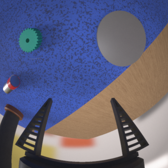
Centering the tool tip on the gear calls for a sideways translation of 5.9 cm to the left.
The remaining forward travel before the fingers are even with the gear is 1.2 cm.
Measured left/right from the fingertips, the coaster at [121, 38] sits 5.7 cm to the right.
